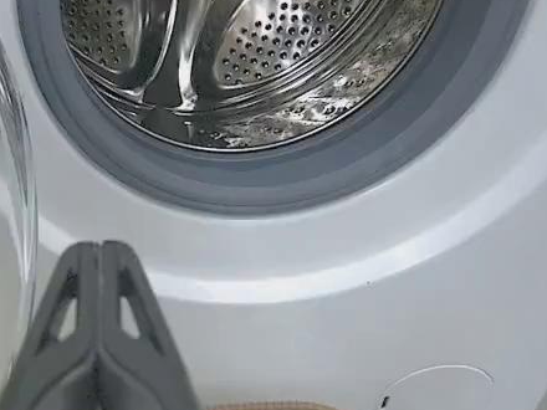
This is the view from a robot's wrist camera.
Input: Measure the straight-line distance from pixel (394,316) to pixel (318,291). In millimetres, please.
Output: I get 76 millimetres.
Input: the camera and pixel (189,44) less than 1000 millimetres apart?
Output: Yes
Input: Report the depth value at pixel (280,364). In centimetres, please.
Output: 58.8 centimetres or so.
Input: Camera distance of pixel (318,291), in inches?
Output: I'd estimate 21.4 inches.
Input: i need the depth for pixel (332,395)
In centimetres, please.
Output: The camera is 62.7 centimetres from pixel (332,395).
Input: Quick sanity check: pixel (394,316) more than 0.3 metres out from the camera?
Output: Yes
